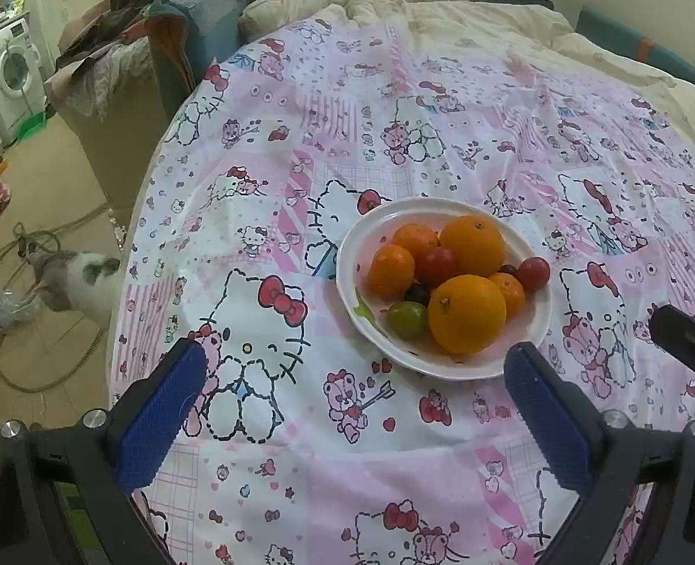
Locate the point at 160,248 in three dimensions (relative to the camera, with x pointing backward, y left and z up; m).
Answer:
(-0.339, 0.199, 0.032)

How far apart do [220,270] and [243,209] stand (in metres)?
0.070

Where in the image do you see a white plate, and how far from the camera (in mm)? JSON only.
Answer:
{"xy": [344, 269], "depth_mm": 298}

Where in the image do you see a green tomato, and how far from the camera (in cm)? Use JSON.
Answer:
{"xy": [406, 318], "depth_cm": 27.5}

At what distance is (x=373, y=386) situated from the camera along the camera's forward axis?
253 mm

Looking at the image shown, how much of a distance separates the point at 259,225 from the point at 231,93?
9.00 inches

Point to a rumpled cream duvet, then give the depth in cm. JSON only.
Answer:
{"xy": [467, 16], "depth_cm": 96.0}

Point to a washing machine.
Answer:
(12, 74)

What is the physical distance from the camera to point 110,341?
0.973 ft

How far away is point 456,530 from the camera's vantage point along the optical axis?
0.188m

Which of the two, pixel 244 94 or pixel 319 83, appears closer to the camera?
pixel 244 94

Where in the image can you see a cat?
(70, 275)

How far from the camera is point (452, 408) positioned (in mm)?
250

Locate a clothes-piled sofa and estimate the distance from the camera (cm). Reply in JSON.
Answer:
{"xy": [179, 16], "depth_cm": 31.4}

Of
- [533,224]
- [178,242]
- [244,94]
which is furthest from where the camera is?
[244,94]

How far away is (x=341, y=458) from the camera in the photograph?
0.217 meters

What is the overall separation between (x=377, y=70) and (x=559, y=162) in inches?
13.30

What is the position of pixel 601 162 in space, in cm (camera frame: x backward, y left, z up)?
(-42.8, -40.0, 17.5)

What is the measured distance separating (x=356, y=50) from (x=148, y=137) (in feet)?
1.578

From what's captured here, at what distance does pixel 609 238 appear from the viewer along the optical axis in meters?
0.352

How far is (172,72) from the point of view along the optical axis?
0.381 m

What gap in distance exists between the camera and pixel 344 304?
271mm

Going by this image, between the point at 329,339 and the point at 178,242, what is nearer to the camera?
the point at 329,339
